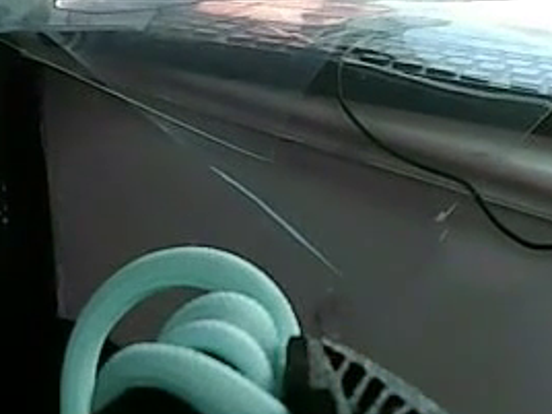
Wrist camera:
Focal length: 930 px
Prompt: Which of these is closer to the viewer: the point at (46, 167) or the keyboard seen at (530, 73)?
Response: the keyboard seen at (530, 73)

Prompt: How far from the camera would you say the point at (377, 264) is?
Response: 54.7cm

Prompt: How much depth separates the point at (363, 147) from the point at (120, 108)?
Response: 17.5cm

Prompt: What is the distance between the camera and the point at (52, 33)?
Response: 57.8cm

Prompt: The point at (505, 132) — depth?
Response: 46.3cm

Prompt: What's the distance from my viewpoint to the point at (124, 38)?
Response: 56.4cm

